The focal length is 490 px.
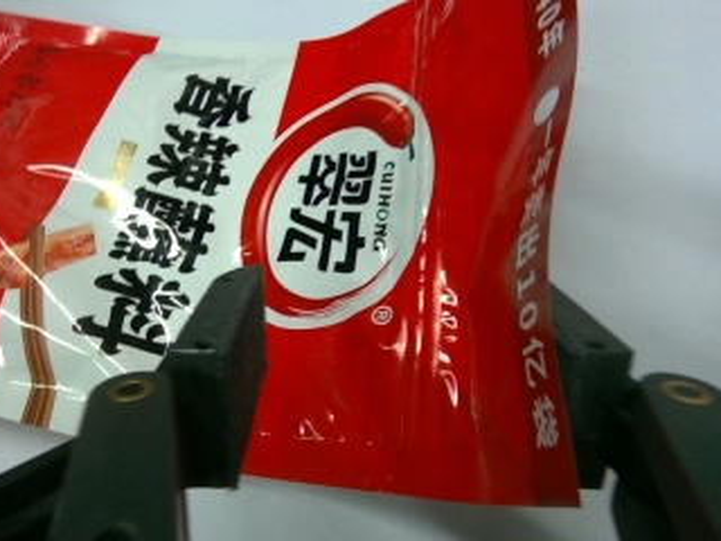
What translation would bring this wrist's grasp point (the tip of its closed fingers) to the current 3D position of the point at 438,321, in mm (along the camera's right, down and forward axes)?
(17, 6, 9)

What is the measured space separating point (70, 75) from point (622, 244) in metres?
0.189

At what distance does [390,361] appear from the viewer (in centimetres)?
12.1

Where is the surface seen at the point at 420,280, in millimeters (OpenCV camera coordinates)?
(15, 3, 128)

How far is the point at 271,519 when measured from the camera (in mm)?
111

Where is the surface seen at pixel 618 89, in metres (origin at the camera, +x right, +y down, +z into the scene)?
(0.084, -0.059, 0.164)

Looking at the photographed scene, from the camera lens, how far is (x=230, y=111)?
174 millimetres

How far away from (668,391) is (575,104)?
121mm

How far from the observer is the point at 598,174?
0.487 ft

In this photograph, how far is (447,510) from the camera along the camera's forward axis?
0.109 meters

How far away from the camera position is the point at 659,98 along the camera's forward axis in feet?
0.526

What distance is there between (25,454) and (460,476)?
0.355ft

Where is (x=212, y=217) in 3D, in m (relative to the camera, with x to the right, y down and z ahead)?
(-0.046, -0.017, 0.150)

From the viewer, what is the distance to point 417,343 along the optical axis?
12.1cm

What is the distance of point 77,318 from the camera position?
5.07 inches

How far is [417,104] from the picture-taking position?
160mm

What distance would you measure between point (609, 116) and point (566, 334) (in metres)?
0.113

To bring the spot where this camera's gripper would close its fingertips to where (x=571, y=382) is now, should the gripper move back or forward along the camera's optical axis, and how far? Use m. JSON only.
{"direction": "back", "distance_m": 0.040}

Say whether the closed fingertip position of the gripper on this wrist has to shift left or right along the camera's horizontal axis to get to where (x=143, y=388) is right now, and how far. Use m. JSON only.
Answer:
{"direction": "left", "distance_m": 0.033}

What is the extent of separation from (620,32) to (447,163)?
0.294ft

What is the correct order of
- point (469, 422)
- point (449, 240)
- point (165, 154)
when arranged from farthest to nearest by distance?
1. point (165, 154)
2. point (449, 240)
3. point (469, 422)

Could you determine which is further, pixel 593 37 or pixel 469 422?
pixel 593 37

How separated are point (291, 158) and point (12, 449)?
4.51 inches

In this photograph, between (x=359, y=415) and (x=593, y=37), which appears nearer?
(x=359, y=415)

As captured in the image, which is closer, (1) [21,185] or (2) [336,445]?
(2) [336,445]

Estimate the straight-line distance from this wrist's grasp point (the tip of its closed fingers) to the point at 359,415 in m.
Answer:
0.028

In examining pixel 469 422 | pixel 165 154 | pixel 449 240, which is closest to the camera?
pixel 469 422
